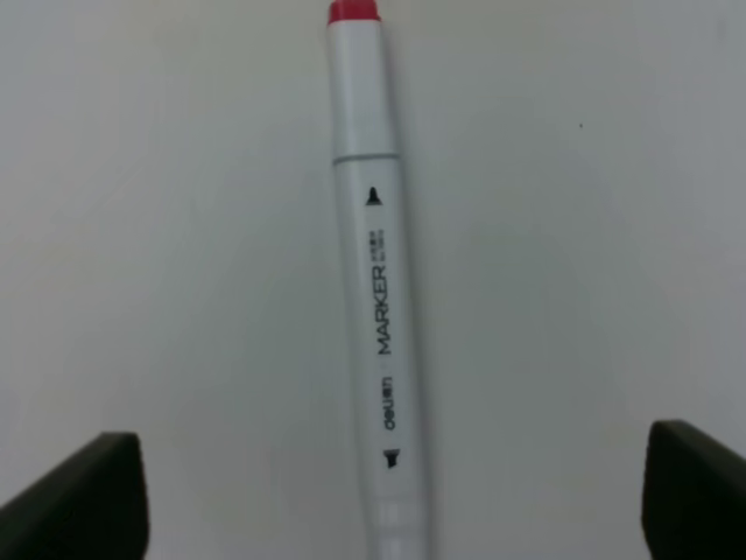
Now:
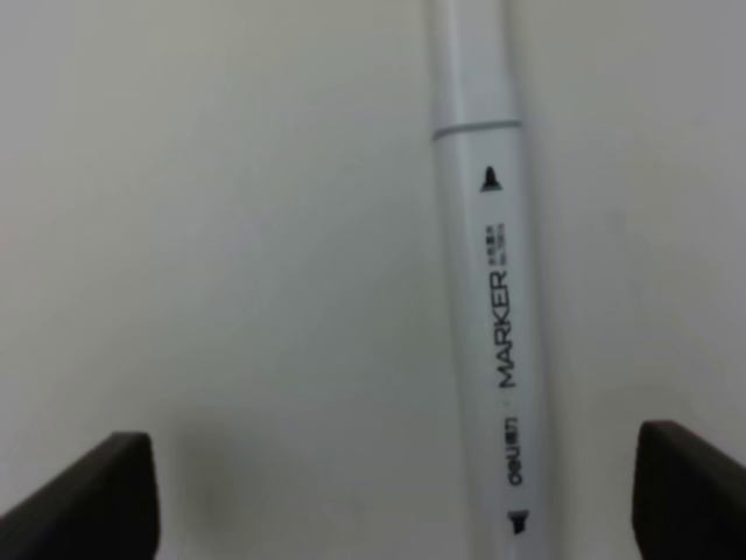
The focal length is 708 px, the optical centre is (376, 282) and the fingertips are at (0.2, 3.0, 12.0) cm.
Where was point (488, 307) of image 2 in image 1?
[370, 293]
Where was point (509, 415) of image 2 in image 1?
[386, 375]
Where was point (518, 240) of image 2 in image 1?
[394, 243]
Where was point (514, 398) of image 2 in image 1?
[389, 362]
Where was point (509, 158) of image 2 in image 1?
[389, 181]
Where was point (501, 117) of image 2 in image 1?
[383, 150]
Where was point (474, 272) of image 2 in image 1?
[361, 266]
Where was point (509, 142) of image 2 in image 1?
[389, 170]
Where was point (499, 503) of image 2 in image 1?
[376, 443]
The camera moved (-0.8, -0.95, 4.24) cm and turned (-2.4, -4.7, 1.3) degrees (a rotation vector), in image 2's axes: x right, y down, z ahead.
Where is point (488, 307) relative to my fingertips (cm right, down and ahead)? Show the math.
Same point in image 1: (370, 293)
Lens distortion: small
Without the rotation = (370, 293) rotated by (2.4, 4.7, -1.3) degrees = (428, 263)
Parallax in x = 428 - 488 = -60 px
Pixels from centre = 428 - 376 = 52 px
Depth = (focal length × move right - pixels from centre × move ahead) / parallax = (708 × (-0.8) - 52 × 4.24) / (-60) = (-566.4 - 220.48) / (-60) = -786.88 / (-60) = 13.1 cm
Right of the camera = (x - centre x) × depth / focal length = (488 - 376) × 13.1 / 708 = 2.1 cm
Down from the camera = (y - centre y) × depth / focal length = (307 - 282) × 13.1 / 708 = 0.5 cm
Offset = (right, down, depth) - fingertips = (2.1, 0.5, 13.1) - (0.2, 3.0, 12.0) = (1.9, -2.5, 1.1) cm
Between the fingers? no
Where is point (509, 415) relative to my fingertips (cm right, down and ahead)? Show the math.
Same point in image 1: (386, 375)
Lens distortion: small
Without the rotation = (386, 375) rotated by (2.4, 4.7, -1.3) degrees = (446, 344)
Parallax in y = 344 - 415 = -71 px
Pixels from centre = 344 - 282 = 62 px
Depth = (focal length × move down - pixels from centre × move ahead) / parallax = (708 × (-0.95) - 62 × 4.24) / (-71) = (-672.6 - 262.88) / (-71) = -935.48 / (-71) = 13.2 cm
Right of the camera = (x - centre x) × depth / focal length = (509 - 376) × 13.2 / 708 = 2.5 cm
Down from the camera = (y - centre y) × depth / focal length = (415 - 282) × 13.2 / 708 = 2.5 cm
Offset = (right, down, depth) - fingertips = (2.5, 2.5, 13.2) - (0.2, 3.0, 12.0) = (2.3, -0.5, 1.2) cm
Between the fingers? maybe
